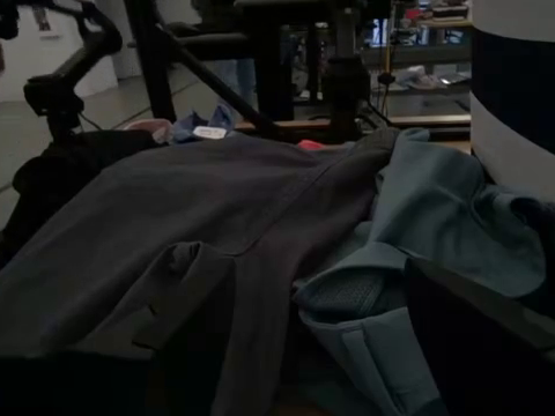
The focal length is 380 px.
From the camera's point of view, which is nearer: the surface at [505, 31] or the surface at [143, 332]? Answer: The surface at [143, 332]
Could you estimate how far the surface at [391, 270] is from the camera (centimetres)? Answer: 21.2 centimetres
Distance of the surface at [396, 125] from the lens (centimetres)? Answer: 76.9 centimetres
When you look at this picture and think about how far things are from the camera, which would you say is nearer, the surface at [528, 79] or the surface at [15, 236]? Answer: The surface at [528, 79]
